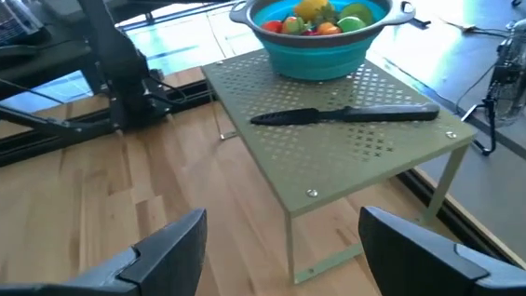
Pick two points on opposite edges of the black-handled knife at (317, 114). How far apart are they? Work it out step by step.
True span ~ 21.1 cm
Edges: (253, 117), (437, 111)
Span in the image = sqrt((437 - 253)**2 + (117 - 111)**2) = 184 px
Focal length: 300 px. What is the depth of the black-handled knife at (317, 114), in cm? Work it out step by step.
Distance = focal length * true span / span in the image = 300 * 21.1 / 184 = 34.4 cm
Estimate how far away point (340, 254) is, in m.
0.400
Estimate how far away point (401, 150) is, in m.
0.315
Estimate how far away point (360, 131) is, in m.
0.344
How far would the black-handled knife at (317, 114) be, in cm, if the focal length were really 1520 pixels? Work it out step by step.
Distance = focal length * true span / span in the image = 1520 * 21.1 / 184 = 174.3 cm
